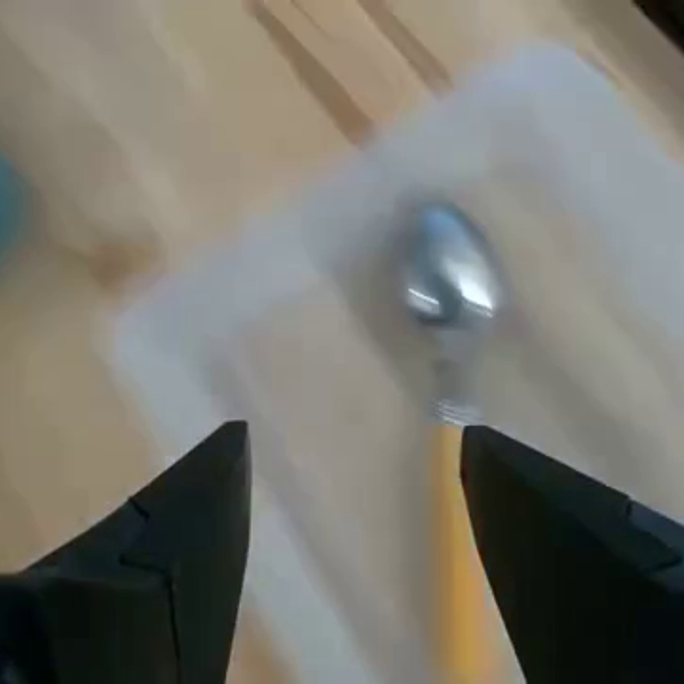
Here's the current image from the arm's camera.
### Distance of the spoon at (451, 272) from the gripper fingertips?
6.1 inches

